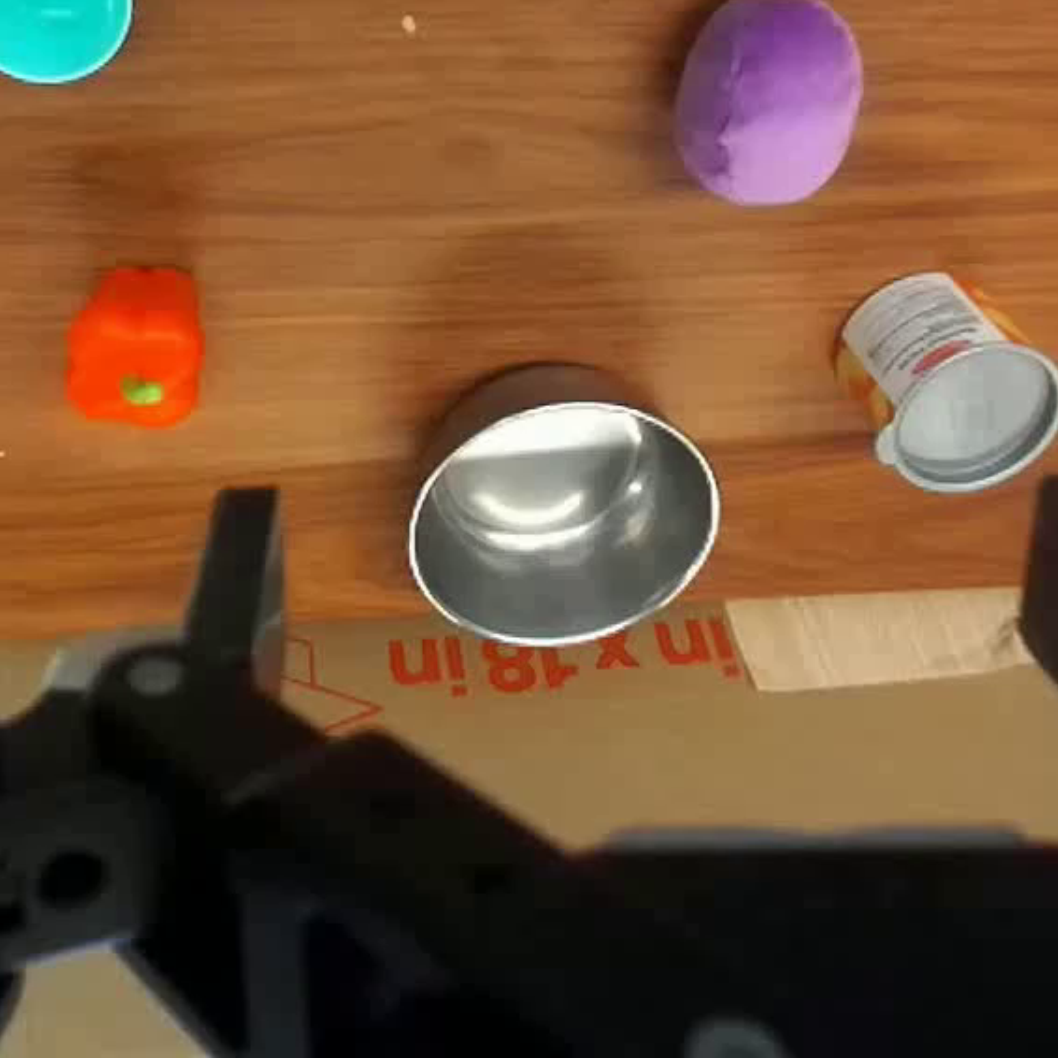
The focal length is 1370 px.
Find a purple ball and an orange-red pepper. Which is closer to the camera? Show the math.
Purple ball: at (771, 98), depth ≈ 40.9 cm
Orange-red pepper: at (137, 348), depth ≈ 46.0 cm
Compare the depths: 40.9 < 46.0
Answer: purple ball
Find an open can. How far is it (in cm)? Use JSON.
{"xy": [946, 386], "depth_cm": 51.5}
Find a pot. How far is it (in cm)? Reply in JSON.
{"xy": [563, 537], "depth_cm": 59.6}
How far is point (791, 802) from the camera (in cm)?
57.0
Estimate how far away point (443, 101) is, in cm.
47.1
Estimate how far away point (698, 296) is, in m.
0.53
